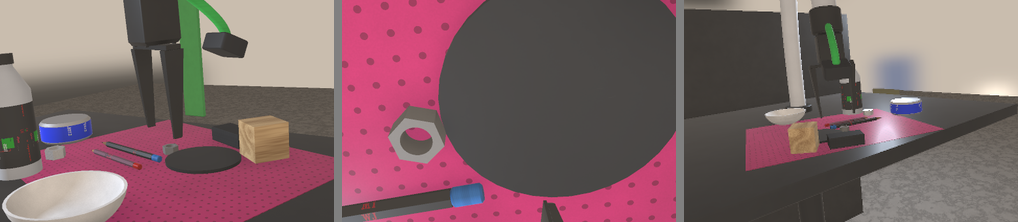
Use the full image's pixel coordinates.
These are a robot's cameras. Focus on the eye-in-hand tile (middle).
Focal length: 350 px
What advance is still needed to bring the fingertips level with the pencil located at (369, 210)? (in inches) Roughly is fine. about 1 in
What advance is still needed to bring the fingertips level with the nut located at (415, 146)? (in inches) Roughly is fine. about 1 in
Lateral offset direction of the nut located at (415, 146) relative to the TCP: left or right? left
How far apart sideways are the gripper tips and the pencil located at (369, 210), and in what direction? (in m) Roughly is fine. left: 0.03 m
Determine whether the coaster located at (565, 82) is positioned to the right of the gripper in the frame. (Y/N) Y
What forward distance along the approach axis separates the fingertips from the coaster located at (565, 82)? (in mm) about 30 mm
